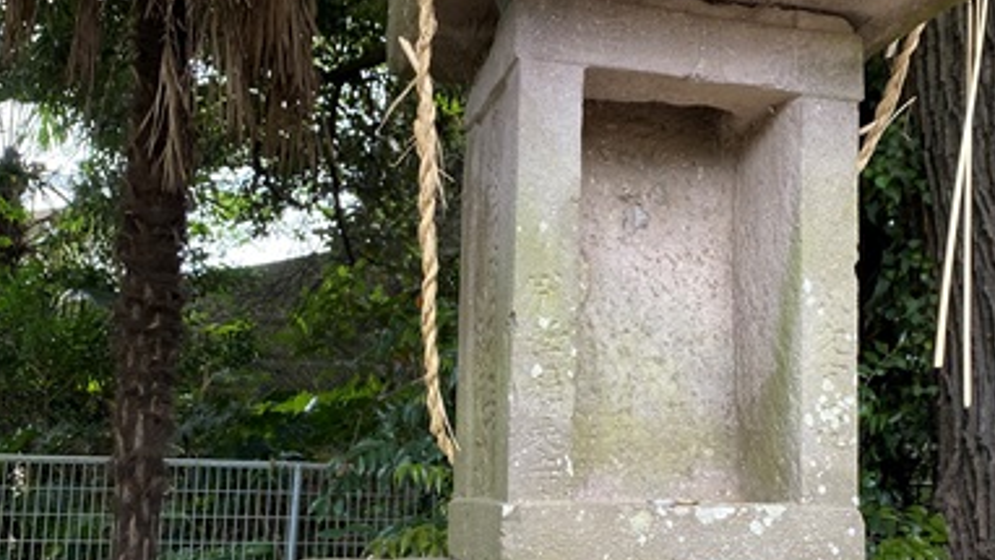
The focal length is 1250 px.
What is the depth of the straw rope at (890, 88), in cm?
220.9
